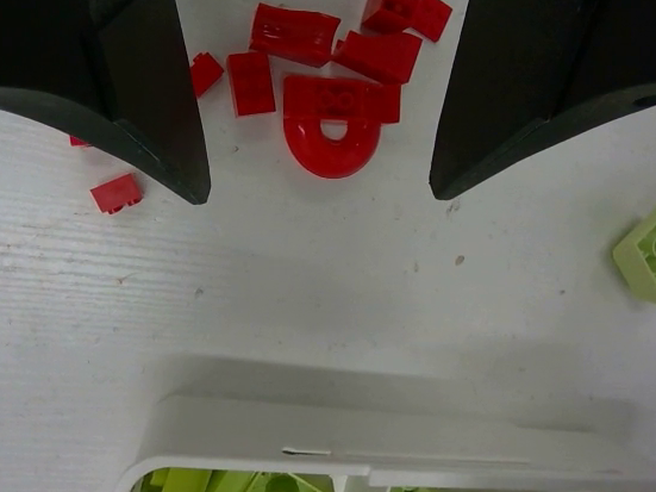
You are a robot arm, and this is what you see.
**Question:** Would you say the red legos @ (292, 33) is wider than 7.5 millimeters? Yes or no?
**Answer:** Yes.

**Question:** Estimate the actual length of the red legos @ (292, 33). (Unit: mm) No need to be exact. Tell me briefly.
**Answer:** Around 32 millimeters long.

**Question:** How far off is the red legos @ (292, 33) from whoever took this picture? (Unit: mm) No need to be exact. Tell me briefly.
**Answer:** The camera is 189 millimeters from the red legos @ (292, 33).

